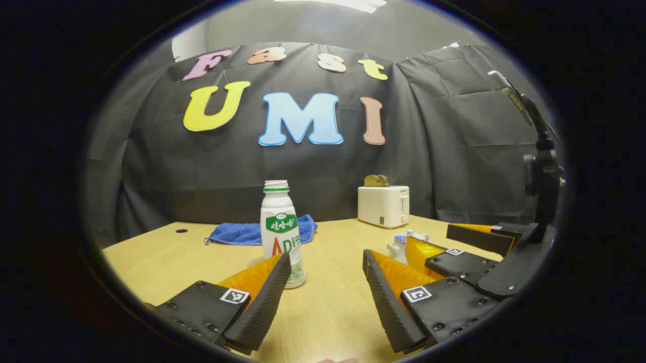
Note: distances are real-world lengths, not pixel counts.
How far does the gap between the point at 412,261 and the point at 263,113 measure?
801 mm

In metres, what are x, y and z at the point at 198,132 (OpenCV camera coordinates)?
(-0.618, -0.288, 0.572)

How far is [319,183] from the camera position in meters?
0.708

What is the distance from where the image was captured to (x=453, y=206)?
619 millimetres

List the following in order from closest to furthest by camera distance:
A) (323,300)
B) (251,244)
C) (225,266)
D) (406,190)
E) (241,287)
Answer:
1. (241,287)
2. (323,300)
3. (225,266)
4. (251,244)
5. (406,190)

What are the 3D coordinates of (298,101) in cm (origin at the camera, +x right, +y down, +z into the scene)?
(-12.6, -46.8, 69.7)

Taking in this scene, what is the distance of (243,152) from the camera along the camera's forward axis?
2.070 ft

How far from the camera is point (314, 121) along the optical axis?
2.312 ft

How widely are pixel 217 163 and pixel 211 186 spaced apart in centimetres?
12.1

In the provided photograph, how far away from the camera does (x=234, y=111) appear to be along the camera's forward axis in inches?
24.23

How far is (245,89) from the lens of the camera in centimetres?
63.8

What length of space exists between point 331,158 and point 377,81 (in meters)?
0.729

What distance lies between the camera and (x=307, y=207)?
0.694m

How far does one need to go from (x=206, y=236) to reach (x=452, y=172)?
45.30 inches

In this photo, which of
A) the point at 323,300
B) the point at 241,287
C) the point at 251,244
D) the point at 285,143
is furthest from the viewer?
the point at 285,143

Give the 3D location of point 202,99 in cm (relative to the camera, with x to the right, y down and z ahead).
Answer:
(-66.2, -52.6, 56.7)

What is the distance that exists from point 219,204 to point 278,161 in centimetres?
35.4

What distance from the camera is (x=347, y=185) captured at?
29.15 inches

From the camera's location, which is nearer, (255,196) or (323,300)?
(323,300)

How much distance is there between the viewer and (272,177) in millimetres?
660

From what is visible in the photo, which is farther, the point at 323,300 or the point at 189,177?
the point at 189,177

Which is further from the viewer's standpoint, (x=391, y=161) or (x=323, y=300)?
(x=391, y=161)

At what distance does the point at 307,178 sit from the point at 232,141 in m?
0.399
